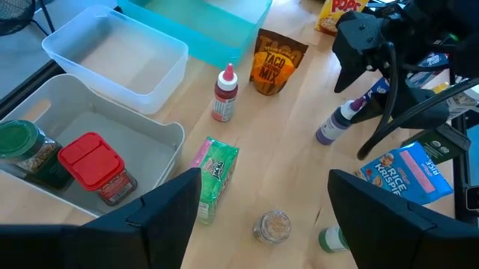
**Camera stays still; the jar near (27,152) moves. Right or left to be horizontally centred?**
right

**To place the jar near (27,152) at the green box near (217,175), which direction across the image would it travel, left or right?**
right

**If the gripper were moved 200 mm forward, would its fingertips pass beyond the green box near (217,175)? (yes/no)**
yes

